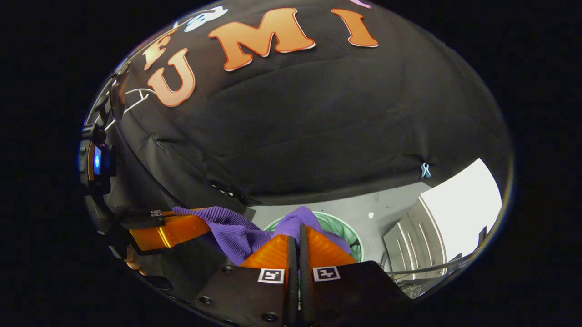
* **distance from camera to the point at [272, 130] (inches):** 25.1
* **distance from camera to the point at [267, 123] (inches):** 23.9
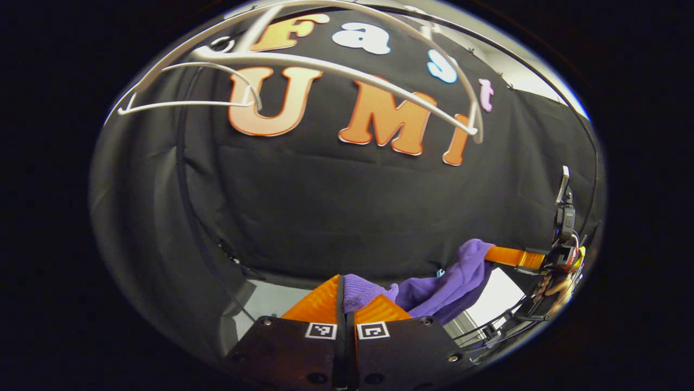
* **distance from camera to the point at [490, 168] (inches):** 26.3
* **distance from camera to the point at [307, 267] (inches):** 33.8
